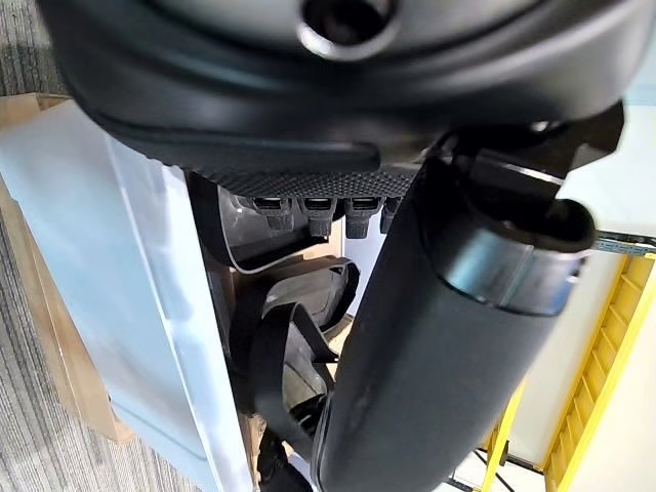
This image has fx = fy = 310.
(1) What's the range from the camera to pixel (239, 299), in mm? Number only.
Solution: 383
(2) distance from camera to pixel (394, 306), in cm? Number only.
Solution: 7
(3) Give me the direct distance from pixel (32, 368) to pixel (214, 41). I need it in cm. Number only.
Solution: 69
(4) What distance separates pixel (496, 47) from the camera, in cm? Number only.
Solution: 4
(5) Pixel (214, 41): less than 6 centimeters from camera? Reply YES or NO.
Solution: YES
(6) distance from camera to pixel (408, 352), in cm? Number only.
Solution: 7
